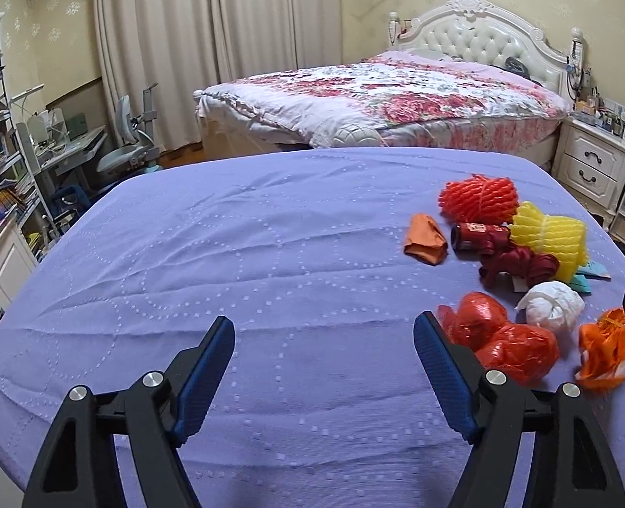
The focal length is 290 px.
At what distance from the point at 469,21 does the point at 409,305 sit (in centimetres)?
258.6

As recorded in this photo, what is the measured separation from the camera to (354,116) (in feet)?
1.843

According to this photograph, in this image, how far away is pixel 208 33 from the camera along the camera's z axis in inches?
74.71

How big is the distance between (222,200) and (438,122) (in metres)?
0.585

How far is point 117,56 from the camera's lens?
1.617m

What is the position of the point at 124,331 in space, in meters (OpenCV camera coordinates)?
(-0.153, 0.063, 0.193)

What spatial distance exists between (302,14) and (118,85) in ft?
6.237

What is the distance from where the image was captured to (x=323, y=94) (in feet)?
2.550

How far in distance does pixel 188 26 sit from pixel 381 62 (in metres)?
1.750

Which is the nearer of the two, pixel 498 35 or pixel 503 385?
pixel 503 385

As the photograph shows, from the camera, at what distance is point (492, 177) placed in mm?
328

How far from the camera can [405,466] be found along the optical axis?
0.369 ft

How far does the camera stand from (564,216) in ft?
0.812

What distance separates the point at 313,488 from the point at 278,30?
311.9 cm

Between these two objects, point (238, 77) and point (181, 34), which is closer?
point (181, 34)

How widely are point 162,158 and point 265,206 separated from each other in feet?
8.771

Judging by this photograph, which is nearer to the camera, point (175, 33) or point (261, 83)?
point (261, 83)

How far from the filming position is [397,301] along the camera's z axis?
0.645 ft

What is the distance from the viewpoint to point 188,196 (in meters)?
0.362

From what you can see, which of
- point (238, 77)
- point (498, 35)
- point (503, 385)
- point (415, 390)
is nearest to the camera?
point (503, 385)

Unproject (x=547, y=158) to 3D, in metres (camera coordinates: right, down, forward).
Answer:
(1.409, -0.565, 1.239)

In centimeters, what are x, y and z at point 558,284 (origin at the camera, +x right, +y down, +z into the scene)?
(16.5, 2.2, 14.2)

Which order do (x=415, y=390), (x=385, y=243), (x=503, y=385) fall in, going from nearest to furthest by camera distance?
(x=503, y=385) → (x=415, y=390) → (x=385, y=243)
